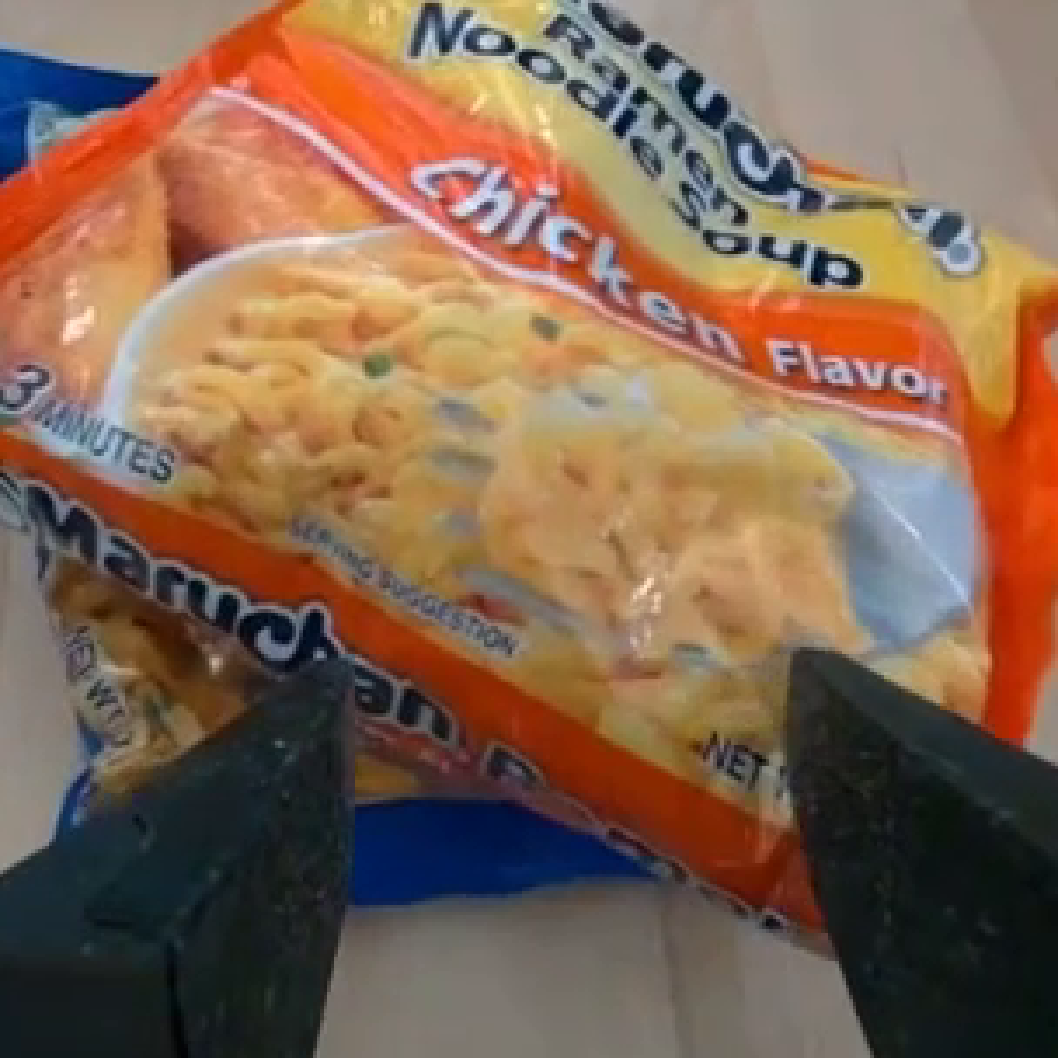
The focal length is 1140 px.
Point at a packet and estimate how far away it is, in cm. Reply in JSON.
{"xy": [485, 384], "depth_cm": 11.1}
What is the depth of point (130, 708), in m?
0.13
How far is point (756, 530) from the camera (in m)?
0.11
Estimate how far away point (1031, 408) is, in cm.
14.5
